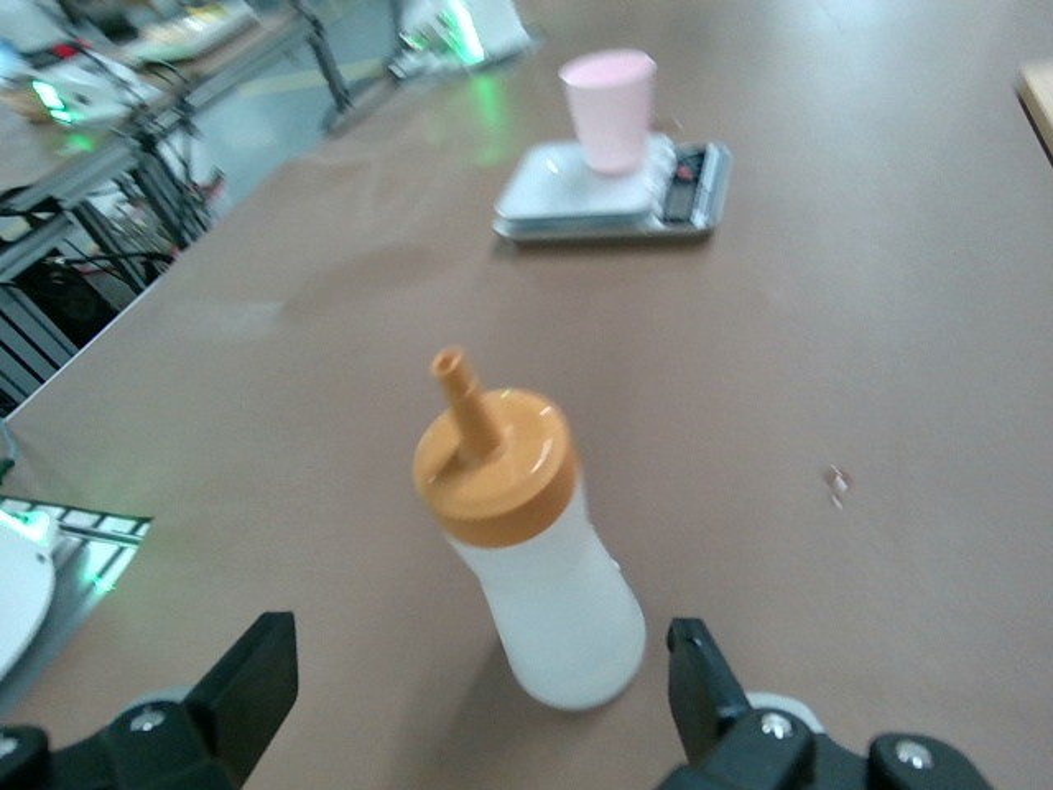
**The pink cup at x=609, y=83 — real length? Tell me briefly.**
Somewhere around 10.4 cm.

**need width of the bottle at x=496, y=464
Tell me briefly.**
Just about 4.7 cm.

**Could you tell me how far apart the scale at x=553, y=201 and the pink cup at x=609, y=83 really are? Tell me briefly.**
They're about 10.8 cm apart.

**How about the pink cup at x=609, y=83, does it exceed 3.7 cm across? Return a boolean.**
true

**Can you tell how far the scale at x=553, y=201 is from the camera? Tell me briefly.**
That's 57.6 cm.

**what depth is the pink cup at x=609, y=83 at
Tell me briefly.**
That's 51.5 cm.

**What's the distance from my viewpoint to the bottle at x=496, y=464? Tell me briefly.**
I'd estimate 19.9 cm.

